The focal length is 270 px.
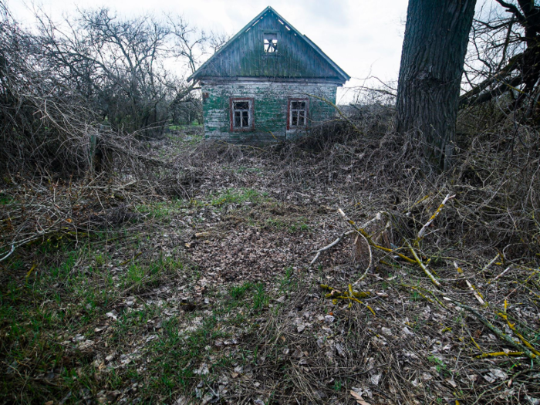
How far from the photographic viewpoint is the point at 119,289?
122 inches

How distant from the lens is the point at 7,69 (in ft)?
15.8

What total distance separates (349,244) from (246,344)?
2232mm

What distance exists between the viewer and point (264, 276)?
3.44 m

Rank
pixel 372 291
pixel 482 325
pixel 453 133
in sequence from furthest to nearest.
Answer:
pixel 453 133
pixel 372 291
pixel 482 325

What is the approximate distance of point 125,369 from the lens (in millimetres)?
2180

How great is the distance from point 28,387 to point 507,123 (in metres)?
7.16

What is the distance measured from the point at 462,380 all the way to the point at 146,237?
416 centimetres

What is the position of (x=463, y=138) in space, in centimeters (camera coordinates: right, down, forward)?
(454, -150, 623)

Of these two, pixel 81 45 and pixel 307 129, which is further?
pixel 81 45

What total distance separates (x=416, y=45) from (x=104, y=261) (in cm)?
667

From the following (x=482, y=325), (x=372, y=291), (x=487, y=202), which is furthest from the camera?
(x=487, y=202)

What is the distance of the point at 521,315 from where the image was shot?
2.59m

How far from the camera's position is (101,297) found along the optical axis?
2.91 meters

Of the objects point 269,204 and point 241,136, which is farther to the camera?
point 241,136

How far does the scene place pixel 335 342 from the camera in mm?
2400

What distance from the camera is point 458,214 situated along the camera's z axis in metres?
3.92

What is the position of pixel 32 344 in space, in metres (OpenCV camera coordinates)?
(-2.05, 1.23, 2.29)

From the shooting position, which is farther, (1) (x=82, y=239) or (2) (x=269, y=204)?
(2) (x=269, y=204)

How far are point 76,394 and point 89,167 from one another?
4.42m

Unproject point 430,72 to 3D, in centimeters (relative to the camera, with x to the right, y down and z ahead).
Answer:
(315, -255, 519)

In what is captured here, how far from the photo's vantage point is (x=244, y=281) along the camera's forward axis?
3.36m

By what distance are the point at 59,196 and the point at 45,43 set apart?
5290 mm
